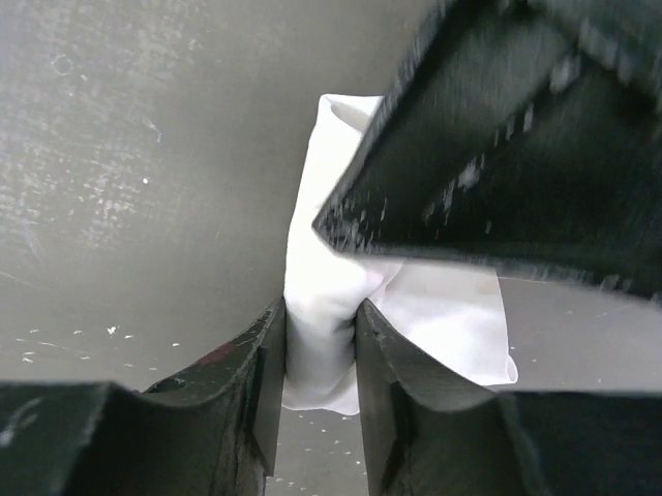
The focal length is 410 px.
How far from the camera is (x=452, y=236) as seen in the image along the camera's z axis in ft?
0.307

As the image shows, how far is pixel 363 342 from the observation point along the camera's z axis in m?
0.109

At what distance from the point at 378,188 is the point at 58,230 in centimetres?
10.1

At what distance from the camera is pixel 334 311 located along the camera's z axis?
130mm

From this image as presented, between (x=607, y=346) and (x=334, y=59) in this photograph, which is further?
(x=607, y=346)

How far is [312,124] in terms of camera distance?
5.21 inches

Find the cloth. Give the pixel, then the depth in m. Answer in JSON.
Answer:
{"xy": [445, 310], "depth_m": 0.167}

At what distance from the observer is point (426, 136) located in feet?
0.281

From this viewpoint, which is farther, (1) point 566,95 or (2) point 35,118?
(2) point 35,118

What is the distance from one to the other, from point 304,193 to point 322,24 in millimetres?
52

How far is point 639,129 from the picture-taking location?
65mm

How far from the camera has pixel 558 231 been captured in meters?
0.079

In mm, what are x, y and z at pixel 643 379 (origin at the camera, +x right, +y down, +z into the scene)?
(171, 70, 218)

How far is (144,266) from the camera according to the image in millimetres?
136

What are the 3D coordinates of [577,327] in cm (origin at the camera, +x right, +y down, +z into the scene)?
(11.8, 3.6, 19.2)

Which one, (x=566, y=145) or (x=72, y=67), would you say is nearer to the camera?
(x=566, y=145)

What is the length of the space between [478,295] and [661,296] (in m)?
0.103

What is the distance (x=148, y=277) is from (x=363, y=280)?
0.073m
